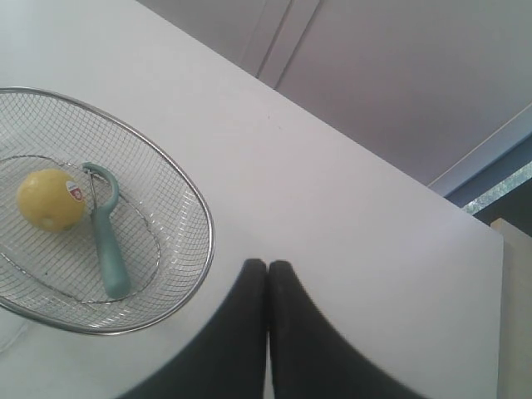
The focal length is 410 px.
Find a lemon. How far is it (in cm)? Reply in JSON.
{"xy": [51, 201], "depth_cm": 40.2}
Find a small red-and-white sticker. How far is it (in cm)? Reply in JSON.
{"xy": [75, 190], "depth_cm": 42.3}
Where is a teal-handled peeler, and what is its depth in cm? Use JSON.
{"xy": [117, 283], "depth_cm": 41.6}
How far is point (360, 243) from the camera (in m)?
0.59
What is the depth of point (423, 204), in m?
0.68
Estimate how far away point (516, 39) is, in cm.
88.3
